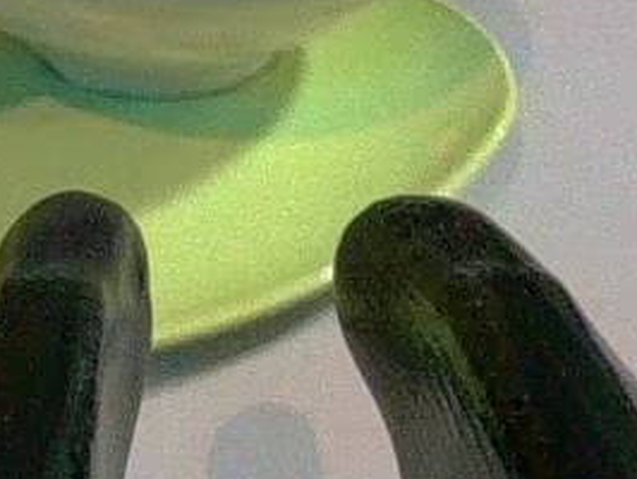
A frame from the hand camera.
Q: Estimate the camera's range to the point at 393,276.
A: roughly 9.1 centimeters
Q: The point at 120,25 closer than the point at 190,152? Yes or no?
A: yes
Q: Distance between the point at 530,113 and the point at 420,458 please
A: roughly 17.8 centimeters
